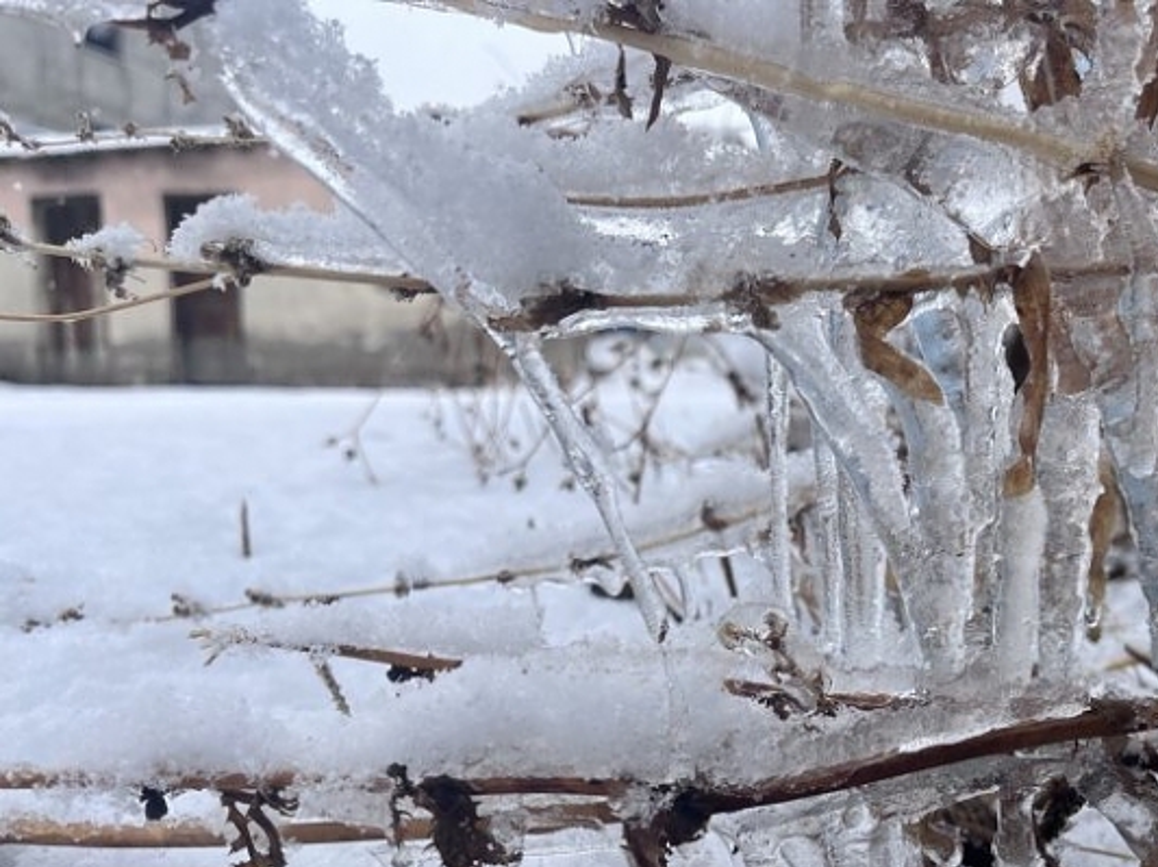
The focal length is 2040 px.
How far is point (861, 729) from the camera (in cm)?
44.0
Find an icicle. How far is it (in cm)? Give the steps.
Location: (980, 444)
Edges: (967, 300), (980, 648)
Size in the image = sqrt((980 - 967)^2 + (648 - 300)^2) = 348 px
True size: about 8.5 cm
Distance = focal length * true size / size in the image = 2040 * 8.5 / 348 = 49.8 cm
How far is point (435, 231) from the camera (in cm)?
40.6
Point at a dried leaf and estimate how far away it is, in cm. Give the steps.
Location: (1037, 370)
Edges: (1022, 494), (1037, 255)
Size in the image = sqrt((1037 - 1022)^2 + (494 - 255)^2) = 239 px
True size: about 5.1 cm
Distance = focal length * true size / size in the image = 2040 * 5.1 / 239 = 43.5 cm
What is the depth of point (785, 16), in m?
0.427
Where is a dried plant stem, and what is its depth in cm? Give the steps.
Location: (502, 576)
Edges: (164, 616), (809, 498)
Size in the image = sqrt((809 - 164)^2 + (616 - 498)^2) = 656 px
True size: about 24.7 cm
Distance = focal length * true size / size in the image = 2040 * 24.7 / 656 = 76.8 cm
